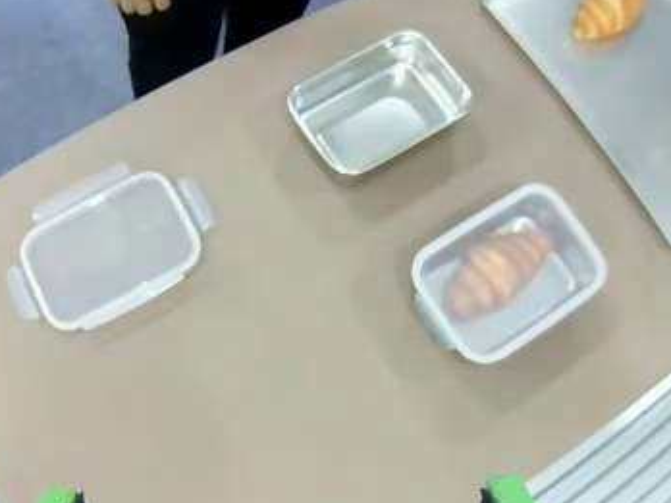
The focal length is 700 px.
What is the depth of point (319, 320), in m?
0.729
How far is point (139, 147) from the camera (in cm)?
78.2
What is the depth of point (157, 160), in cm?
77.7
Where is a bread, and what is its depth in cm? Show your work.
Location: (498, 268)
Edges: (480, 243), (513, 298)
Size in pixels = √((513 − 480)² + (298 − 243)²) = 64 px
Physical size ≈ 6.6 cm
Distance = focal length × physical size / size in pixels = 700 × 6.6 / 64 = 72.2 cm
